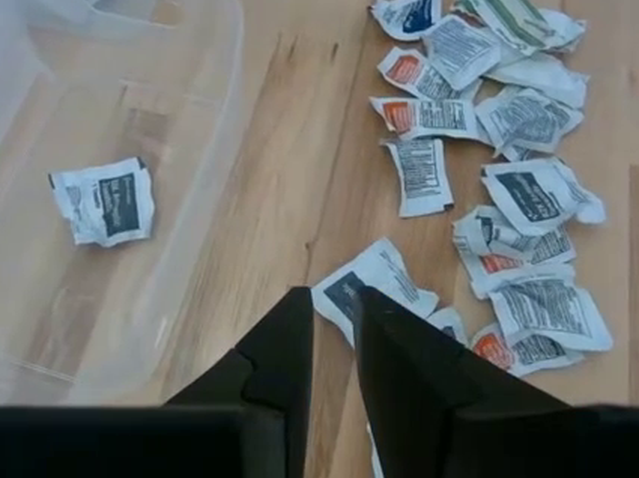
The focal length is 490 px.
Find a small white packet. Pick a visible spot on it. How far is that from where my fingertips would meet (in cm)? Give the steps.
Where the fingertips would meet: at (335, 312), depth ≈ 11.0 cm
Small white packet: at (101, 193), depth ≈ 26.9 cm
Forward = object depth - fingertip depth = 26.9 - 11.0 = 15.9 cm
Right of the fingertips ≈ -11.5 cm
Down from the fingertips ≈ -3.8 cm
Distance = √(forward² + right² + down²) = √(15.9² + (-11.5)² + (-3.8)²) = 20.0 cm
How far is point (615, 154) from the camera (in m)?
0.278
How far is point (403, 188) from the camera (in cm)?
26.8
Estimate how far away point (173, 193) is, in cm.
27.7
